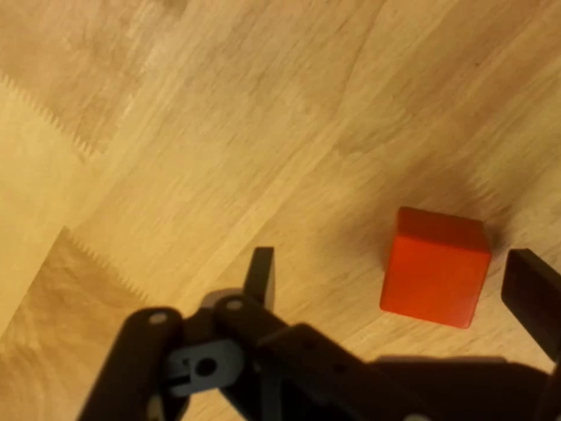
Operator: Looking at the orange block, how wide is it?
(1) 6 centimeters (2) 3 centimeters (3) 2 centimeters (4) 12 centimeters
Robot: (2)
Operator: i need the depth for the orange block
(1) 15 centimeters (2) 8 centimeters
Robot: (1)
